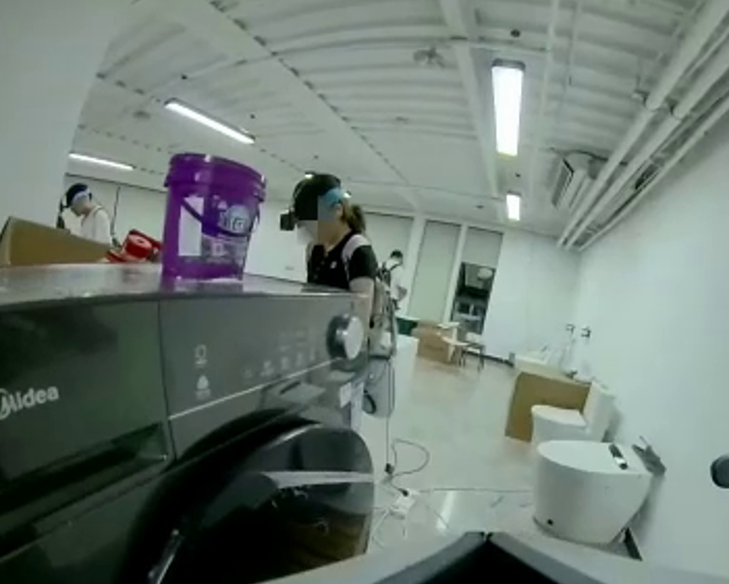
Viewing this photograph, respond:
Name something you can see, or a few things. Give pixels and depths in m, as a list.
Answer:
- purple container (210,221): 0.501 m

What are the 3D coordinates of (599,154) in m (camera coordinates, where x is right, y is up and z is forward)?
(2.085, 1.491, 2.507)

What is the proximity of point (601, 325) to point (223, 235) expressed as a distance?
136.91 inches

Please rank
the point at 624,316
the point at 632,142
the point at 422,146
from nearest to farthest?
the point at 632,142 < the point at 624,316 < the point at 422,146

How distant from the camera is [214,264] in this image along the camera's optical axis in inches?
20.35

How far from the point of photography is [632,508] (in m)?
0.927

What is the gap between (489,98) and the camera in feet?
7.762

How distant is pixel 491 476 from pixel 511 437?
0.752 metres

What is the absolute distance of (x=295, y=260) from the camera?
5052 millimetres

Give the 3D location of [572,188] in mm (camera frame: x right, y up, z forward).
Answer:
(2123, 1273, 2994)

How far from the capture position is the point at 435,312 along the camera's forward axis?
475.8 cm

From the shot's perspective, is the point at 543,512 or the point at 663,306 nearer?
the point at 543,512

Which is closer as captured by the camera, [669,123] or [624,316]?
[669,123]

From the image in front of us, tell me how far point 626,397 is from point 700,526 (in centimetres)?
126.9

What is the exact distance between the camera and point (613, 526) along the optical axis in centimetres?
95.3

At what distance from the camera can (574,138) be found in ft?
8.114

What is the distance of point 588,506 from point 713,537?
643 millimetres

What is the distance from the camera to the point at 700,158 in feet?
4.291
